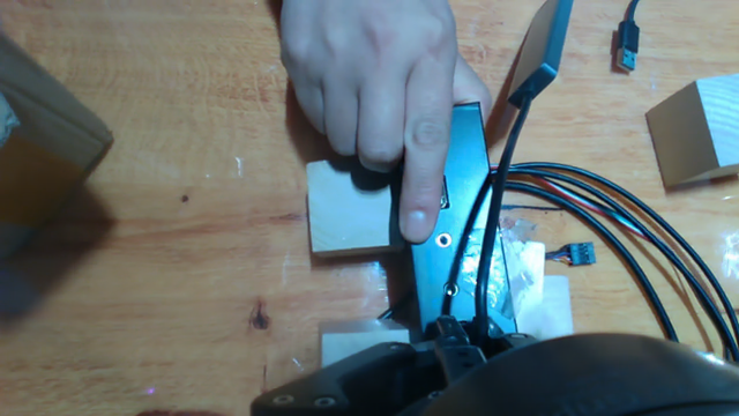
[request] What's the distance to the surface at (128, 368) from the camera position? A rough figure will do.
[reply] around 30 centimeters
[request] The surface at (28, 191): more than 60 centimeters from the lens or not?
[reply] no
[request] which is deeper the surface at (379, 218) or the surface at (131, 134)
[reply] the surface at (131, 134)
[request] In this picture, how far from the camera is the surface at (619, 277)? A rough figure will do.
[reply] around 31 centimeters
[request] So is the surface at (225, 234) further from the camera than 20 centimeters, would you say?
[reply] yes
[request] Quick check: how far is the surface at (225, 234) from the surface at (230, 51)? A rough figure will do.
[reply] around 12 centimeters
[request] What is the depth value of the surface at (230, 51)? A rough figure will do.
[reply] around 34 centimeters
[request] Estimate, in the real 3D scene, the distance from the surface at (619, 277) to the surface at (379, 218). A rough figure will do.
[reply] around 16 centimeters
